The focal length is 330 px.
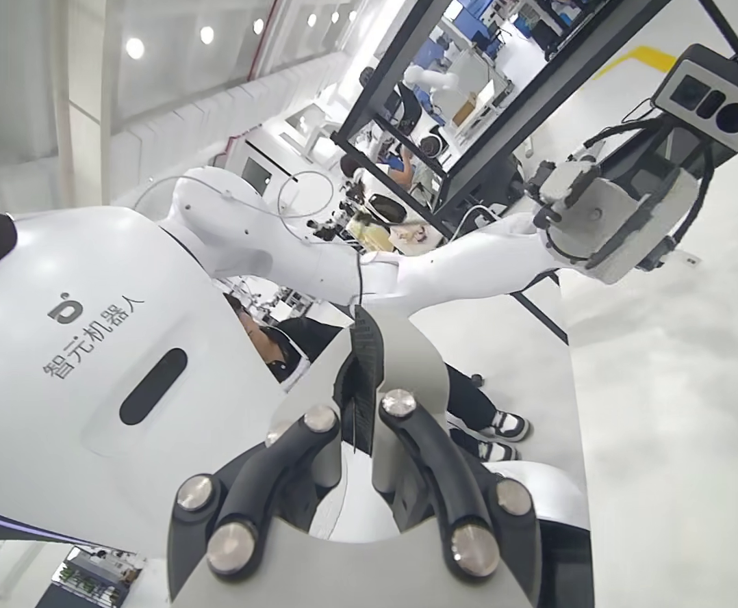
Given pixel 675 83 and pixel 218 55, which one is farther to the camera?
pixel 218 55

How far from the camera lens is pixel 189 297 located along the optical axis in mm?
292

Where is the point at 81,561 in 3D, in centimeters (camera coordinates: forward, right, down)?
(265.2, -258.7, 231.6)

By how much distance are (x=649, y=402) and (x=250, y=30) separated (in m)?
4.845

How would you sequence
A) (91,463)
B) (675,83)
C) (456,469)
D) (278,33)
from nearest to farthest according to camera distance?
(456,469)
(675,83)
(91,463)
(278,33)

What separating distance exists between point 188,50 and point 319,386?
14.081 feet

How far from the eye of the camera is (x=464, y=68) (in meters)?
2.503

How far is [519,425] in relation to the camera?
3.654 feet

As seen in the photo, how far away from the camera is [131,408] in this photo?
23.7 centimetres

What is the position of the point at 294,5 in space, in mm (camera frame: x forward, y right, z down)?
(3615, -878, -3440)

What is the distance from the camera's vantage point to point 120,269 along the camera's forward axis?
0.260 m

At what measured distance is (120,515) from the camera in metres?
0.225

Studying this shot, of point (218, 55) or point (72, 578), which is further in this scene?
point (218, 55)

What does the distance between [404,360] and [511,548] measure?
47 mm

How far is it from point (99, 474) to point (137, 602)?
3.882 meters

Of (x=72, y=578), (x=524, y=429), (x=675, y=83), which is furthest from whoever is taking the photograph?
(x=72, y=578)

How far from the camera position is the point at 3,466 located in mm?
179

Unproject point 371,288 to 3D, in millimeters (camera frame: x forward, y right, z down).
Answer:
(509, -3, -17)

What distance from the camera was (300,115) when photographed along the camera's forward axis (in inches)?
187.00

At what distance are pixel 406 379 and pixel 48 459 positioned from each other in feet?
0.835

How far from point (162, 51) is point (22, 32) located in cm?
113.2

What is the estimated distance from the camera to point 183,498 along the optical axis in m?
0.066
